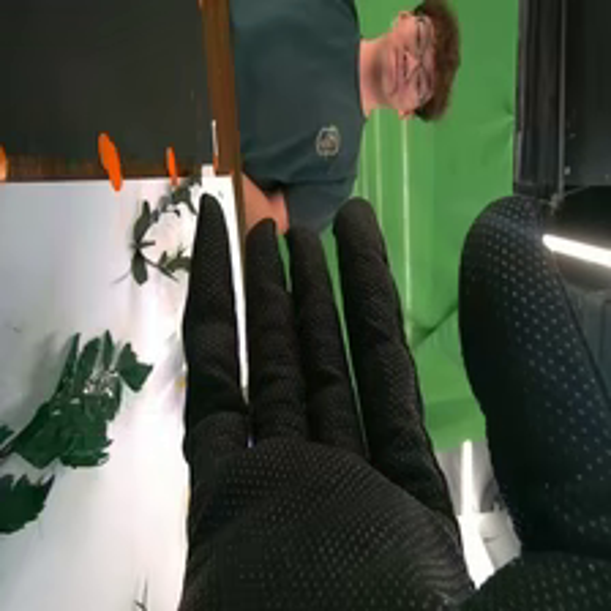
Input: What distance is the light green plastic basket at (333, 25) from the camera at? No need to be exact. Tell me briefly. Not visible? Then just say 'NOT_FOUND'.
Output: NOT_FOUND
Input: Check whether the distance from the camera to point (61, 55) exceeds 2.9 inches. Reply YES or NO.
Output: YES.
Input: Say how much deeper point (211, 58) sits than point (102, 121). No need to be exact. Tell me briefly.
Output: In this image, point (211, 58) is behind point (102, 121) by roughly 8 inches.
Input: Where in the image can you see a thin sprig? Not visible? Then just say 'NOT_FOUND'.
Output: (140, 265)
